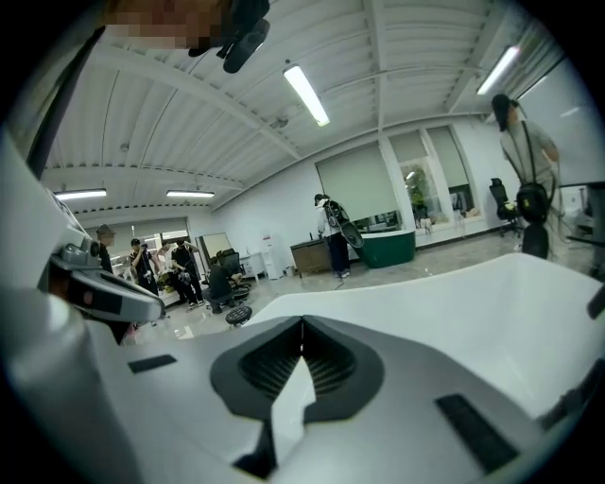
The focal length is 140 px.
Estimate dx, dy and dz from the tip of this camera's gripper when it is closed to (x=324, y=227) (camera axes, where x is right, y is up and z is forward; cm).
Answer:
(36.1, 33.4, 225.9)

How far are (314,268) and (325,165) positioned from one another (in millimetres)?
2481

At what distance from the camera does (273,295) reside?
2.503 metres

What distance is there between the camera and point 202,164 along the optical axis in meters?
2.355

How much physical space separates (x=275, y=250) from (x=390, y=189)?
3.142m

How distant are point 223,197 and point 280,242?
8.290ft

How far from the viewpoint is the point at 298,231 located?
367.3 cm

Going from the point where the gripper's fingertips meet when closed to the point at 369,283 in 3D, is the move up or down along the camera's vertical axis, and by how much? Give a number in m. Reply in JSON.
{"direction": "down", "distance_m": 0.530}

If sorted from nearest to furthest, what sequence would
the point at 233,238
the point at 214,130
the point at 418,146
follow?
the point at 214,130
the point at 418,146
the point at 233,238

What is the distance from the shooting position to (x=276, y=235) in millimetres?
3940

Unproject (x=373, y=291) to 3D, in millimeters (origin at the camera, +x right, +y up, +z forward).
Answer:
(357, -242, 665)

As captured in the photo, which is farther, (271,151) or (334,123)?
(271,151)

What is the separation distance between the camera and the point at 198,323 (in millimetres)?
1866

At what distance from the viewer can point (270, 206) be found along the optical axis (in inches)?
152.64

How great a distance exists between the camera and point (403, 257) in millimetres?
2243

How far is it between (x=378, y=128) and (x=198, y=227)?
18.147ft

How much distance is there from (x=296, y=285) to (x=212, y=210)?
4.036 meters

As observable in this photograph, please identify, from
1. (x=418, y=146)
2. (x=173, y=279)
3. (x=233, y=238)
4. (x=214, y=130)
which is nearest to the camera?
(x=214, y=130)

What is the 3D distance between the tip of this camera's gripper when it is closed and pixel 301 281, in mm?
2893

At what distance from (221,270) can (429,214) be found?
432.3 cm

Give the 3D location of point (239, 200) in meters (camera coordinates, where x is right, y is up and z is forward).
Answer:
(-2.053, 1.389, 4.259)

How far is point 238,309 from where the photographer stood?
1648mm

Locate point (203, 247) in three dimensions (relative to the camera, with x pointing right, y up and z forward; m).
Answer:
(-3.165, -0.098, 3.993)

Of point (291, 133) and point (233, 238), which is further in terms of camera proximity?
point (233, 238)

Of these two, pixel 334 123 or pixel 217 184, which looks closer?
pixel 334 123

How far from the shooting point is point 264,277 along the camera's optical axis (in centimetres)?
401.6

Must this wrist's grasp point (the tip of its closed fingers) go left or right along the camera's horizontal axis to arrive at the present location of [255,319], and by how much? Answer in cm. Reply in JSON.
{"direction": "left", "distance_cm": 24.3}
